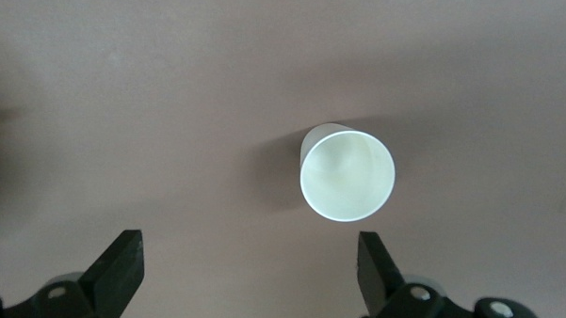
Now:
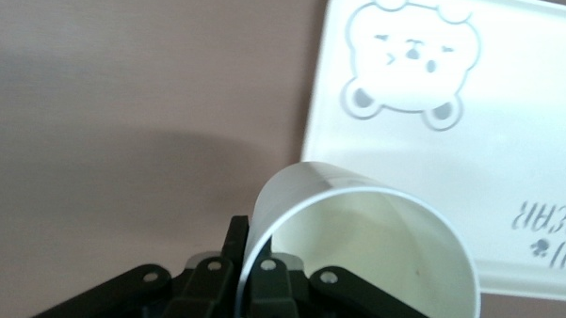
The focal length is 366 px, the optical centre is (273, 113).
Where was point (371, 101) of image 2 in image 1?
out of view
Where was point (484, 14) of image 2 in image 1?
out of view
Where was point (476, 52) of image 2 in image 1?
out of view
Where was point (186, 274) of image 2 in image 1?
on the gripper
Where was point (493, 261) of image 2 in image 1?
out of view
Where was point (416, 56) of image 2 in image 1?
out of view
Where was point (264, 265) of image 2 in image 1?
on the gripper
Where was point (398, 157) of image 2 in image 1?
out of view
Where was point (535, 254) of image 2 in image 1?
out of view
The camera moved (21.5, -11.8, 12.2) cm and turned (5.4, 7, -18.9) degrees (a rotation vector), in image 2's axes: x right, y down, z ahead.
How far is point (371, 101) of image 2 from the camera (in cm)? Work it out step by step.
In image 1: out of view, so can't triangulate
Depth by eye ≈ 26.2 cm
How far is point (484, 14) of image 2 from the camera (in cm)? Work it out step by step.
In image 1: out of view, so can't triangulate
Depth by eye ≈ 26.5 cm
